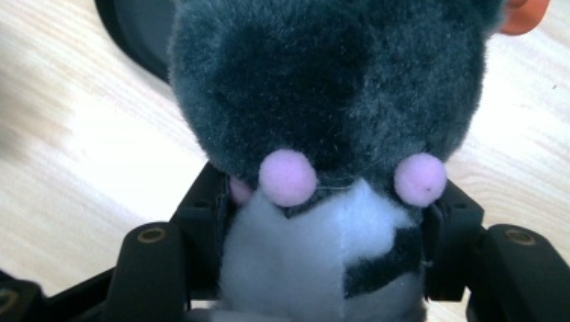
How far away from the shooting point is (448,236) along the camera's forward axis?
0.248 feet

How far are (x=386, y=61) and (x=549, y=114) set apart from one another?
11.27 inches

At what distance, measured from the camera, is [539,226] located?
0.902ft

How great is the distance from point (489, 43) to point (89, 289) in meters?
0.312

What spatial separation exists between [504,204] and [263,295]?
279 millimetres

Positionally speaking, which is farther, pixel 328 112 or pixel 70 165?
pixel 70 165

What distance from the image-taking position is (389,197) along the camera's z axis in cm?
7.6

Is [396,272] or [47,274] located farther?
[47,274]

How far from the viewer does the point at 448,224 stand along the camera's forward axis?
0.075 meters

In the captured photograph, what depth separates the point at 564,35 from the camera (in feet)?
0.861

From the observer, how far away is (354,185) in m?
0.072

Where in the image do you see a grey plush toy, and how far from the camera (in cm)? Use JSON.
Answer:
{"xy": [324, 82], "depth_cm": 6.4}

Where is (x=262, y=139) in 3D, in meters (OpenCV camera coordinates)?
(-0.005, -0.004, 0.070)

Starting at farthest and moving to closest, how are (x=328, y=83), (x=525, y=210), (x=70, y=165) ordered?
(x=70, y=165), (x=525, y=210), (x=328, y=83)

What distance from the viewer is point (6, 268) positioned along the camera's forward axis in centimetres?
30.6

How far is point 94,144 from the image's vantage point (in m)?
0.292

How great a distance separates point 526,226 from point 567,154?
67 mm

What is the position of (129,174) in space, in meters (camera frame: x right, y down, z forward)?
(-0.139, 0.012, 0.292)
